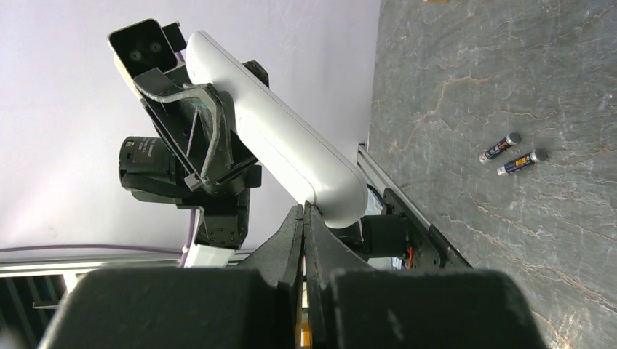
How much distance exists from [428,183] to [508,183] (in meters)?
0.14

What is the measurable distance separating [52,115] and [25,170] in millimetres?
146

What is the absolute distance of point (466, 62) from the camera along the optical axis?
0.32 m

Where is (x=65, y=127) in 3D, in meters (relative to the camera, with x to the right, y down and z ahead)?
(-0.499, -0.098, 0.643)

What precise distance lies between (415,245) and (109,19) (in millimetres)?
659

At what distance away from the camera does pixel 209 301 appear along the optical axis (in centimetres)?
3.1

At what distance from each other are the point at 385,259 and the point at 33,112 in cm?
73.8

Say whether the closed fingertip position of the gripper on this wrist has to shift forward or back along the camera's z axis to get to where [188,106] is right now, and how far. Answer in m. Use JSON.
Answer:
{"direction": "forward", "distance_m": 0.061}

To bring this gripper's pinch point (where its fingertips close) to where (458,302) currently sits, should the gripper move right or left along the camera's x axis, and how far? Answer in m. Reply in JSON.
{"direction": "right", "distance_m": 0.017}

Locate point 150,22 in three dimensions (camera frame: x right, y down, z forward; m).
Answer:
(-0.129, -0.126, 0.257)

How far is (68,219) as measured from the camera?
72.0 centimetres

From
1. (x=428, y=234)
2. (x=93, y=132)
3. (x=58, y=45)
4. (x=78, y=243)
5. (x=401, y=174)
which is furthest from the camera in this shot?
(x=78, y=243)

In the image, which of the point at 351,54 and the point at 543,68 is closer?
the point at 543,68

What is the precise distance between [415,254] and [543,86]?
0.26 m

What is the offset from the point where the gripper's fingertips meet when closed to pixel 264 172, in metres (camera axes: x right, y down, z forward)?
(-0.095, -0.023, 0.569)

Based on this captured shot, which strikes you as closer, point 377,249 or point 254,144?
point 254,144

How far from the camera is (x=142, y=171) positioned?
301 millimetres

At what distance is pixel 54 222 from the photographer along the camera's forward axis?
719 mm

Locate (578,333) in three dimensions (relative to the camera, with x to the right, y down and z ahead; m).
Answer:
(0.182, 0.106, 0.209)

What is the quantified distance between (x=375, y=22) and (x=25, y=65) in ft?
2.23

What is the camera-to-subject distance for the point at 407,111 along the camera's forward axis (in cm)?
46.9

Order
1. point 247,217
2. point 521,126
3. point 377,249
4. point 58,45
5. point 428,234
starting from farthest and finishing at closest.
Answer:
point 58,45 > point 377,249 > point 428,234 > point 247,217 > point 521,126

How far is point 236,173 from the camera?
0.777 feet

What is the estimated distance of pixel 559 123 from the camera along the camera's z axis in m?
0.22

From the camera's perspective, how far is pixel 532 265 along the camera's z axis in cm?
24.5

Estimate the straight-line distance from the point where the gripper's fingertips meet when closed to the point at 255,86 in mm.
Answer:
68

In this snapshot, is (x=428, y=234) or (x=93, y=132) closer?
(x=428, y=234)
